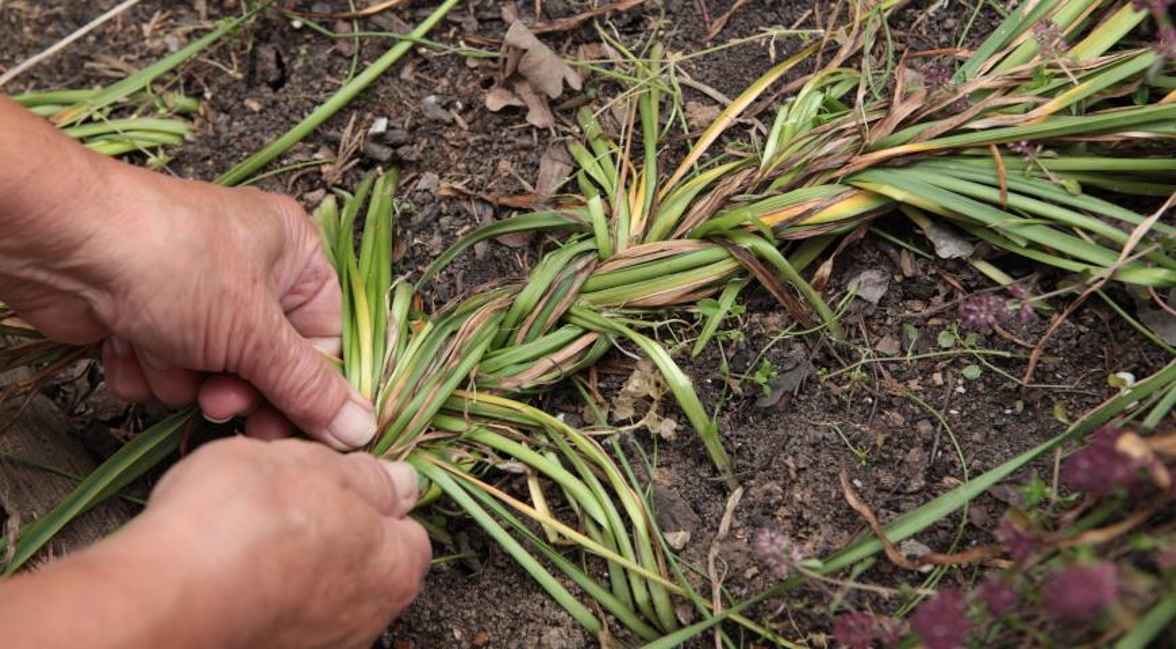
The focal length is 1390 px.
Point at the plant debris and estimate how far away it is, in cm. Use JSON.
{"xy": [530, 77], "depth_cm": 72.0}
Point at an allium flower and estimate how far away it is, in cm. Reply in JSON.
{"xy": [1100, 465], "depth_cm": 49.1}
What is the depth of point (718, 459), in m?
0.624
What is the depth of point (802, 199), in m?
0.647
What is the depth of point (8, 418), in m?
0.659
